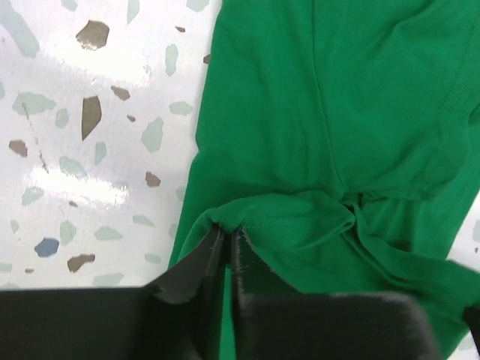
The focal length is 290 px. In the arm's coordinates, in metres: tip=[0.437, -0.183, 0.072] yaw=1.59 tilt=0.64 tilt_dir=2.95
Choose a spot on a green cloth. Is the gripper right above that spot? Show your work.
Green cloth: pixel (339, 129)
Where the gripper would land: (220, 206)
Error right in the image ≈ 0.076 m
Error up in the image ≈ 0.050 m
Image right, in the arm's axes = (cos(yaw), sin(yaw)) = (cos(1.59), sin(1.59)) = (-0.019, 1.000)
Image up, in the arm's axes = (-sin(yaw), cos(yaw)) = (-1.000, -0.019)
Move = error right × image right + error up × image up = 0.076 × (-0.019, 1.000) + 0.050 × (-1.000, -0.019) = (-0.051, 0.075) m
Goal = tip + move = (0.437, -0.183) + (-0.051, 0.075) = (0.386, -0.108) m
Length of the move = √((-0.051)² + 0.075²) = 0.091 m
Lined up (within 0.02 m)? 0.091 ≥ 0.02, so no
